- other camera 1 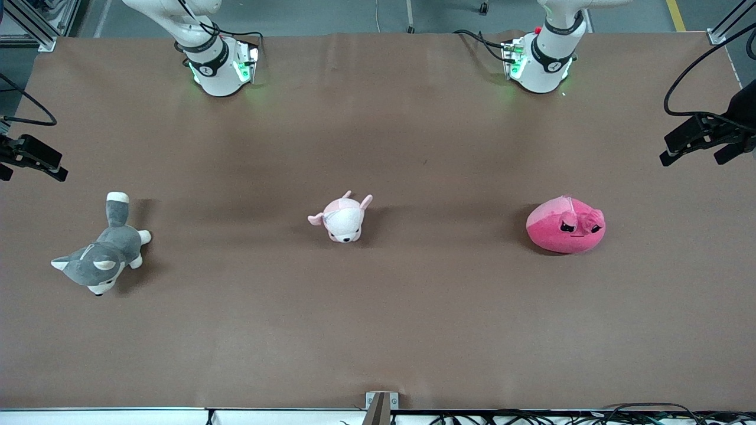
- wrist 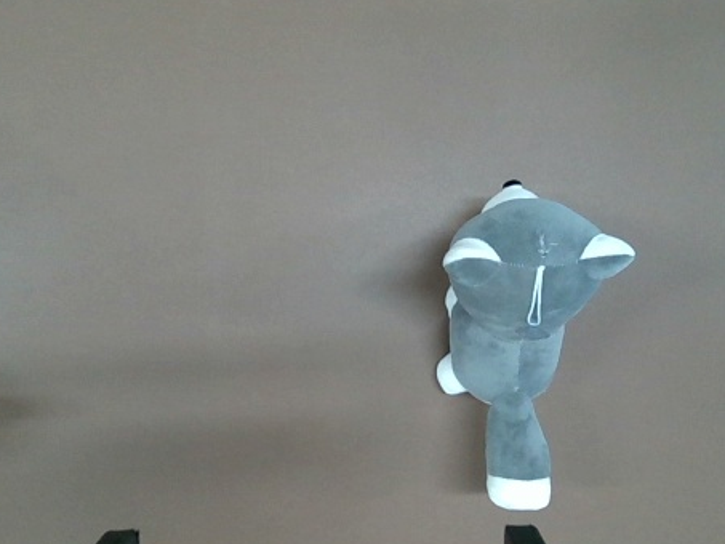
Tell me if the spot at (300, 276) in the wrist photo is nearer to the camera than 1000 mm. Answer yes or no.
Yes.
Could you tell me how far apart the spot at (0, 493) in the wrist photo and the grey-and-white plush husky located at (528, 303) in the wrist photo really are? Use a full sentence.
The actual distance between the spot at (0, 493) in the wrist photo and the grey-and-white plush husky located at (528, 303) in the wrist photo is close to 545 mm.
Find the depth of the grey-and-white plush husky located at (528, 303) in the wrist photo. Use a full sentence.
Looking through the camera, the grey-and-white plush husky located at (528, 303) in the wrist photo is about 463 mm away.
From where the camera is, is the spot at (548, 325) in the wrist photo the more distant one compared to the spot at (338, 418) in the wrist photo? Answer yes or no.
No.
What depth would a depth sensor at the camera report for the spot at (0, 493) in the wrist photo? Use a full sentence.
The distance between the camera and the spot at (0, 493) in the wrist photo comes out to 604 mm.
